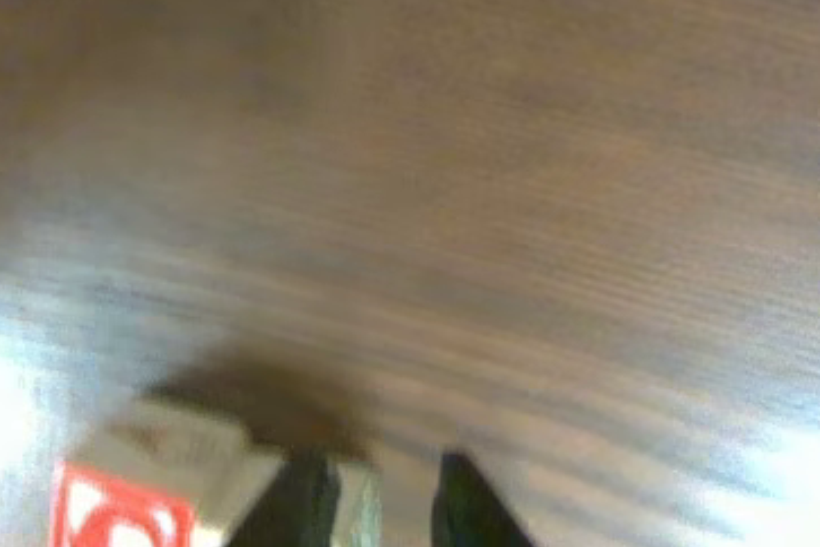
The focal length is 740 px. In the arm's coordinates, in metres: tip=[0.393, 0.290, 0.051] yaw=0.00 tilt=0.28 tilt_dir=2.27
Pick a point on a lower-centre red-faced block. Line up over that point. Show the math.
Lower-centre red-faced block: at (120, 523)
Going straight down, the gripper lands at: (430, 327)
Offset right in the picture: about -0.056 m
Offset up in the picture: about -0.033 m
Picture right, in the arm's axes = (cos(yaw), sin(yaw)) = (cos(0.00), sin(0.00)) = (1.000, 0.000)
Picture up, in the arm's axes = (-sin(yaw), cos(yaw)) = (0.000, 1.000)
Move = offset right * picture right + offset up * picture up = -0.056 * (1.000, 0.000) + (-0.033) * (0.000, 1.000) = (-0.056, -0.033) m
Target = tip + move = (0.393, 0.290) + (-0.056, -0.033) = (0.337, 0.257) m
Distance to move = sqrt((-0.056)^2 + (-0.033)^2) = 0.065 m
Lined up to begin with (within 0.02 m)? 0.065 >= 0.02, so no
